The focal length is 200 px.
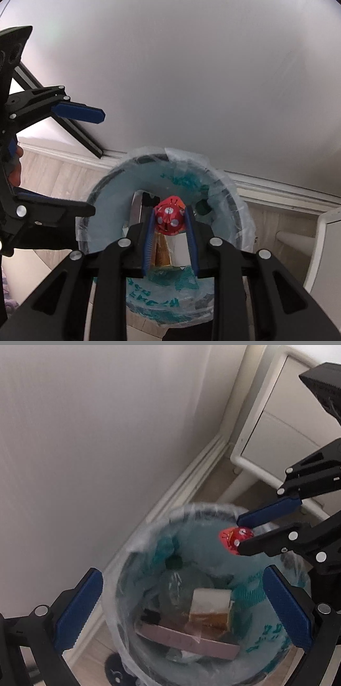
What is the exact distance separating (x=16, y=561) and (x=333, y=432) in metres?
0.496

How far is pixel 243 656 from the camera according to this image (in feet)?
0.710

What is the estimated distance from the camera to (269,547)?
15.7cm

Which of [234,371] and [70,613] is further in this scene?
[234,371]

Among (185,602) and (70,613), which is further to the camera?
(185,602)

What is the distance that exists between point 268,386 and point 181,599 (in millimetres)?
388

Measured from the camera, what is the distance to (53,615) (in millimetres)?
68

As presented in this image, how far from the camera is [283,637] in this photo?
18.9 centimetres

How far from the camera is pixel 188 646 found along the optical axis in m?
0.234

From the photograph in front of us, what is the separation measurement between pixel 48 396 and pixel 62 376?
21mm

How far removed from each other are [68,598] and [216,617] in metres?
0.290

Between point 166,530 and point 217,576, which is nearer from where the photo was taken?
point 166,530

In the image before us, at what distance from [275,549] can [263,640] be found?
0.168 meters

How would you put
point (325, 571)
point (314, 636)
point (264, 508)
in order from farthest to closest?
point (264, 508) > point (325, 571) > point (314, 636)

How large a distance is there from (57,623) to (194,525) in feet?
0.702

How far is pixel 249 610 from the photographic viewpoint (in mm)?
281

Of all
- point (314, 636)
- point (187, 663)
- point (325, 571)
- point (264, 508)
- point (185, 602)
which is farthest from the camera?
point (185, 602)

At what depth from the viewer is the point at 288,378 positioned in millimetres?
202

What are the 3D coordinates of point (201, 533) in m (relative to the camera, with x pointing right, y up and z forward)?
(0.044, -0.025, 0.272)

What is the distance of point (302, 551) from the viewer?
4.87 inches

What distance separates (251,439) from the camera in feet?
1.056

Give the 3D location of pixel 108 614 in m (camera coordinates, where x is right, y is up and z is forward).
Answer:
(-0.063, -0.099, 0.173)

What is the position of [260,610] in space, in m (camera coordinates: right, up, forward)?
(0.138, -0.147, 0.257)
